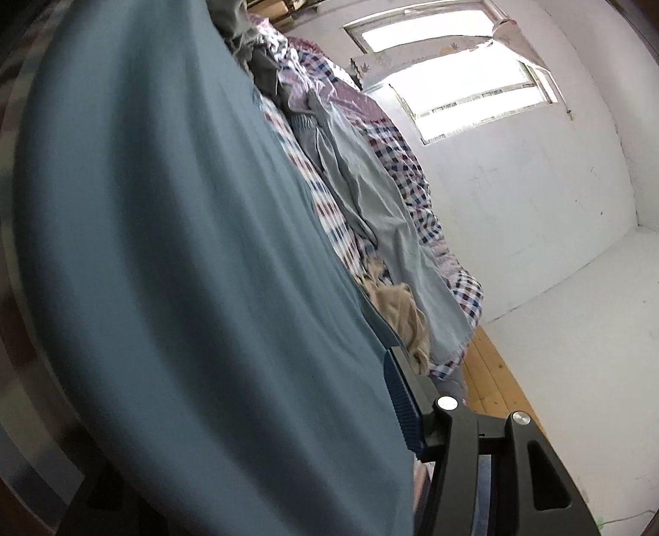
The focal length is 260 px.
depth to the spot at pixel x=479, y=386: 0.998 m.
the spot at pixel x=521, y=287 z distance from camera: 1.383 m.
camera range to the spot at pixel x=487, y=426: 0.060 m.
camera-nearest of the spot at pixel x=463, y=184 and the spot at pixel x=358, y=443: The spot at pixel x=358, y=443.
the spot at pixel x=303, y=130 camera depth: 0.592 m.
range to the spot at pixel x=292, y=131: 0.594 m.
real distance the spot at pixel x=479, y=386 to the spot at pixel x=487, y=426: 1.245 m.
